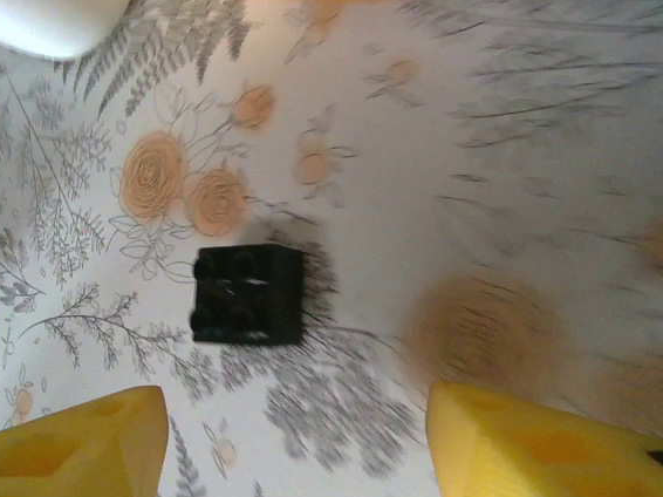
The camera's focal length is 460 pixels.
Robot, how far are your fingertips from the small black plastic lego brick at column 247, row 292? 53 millimetres
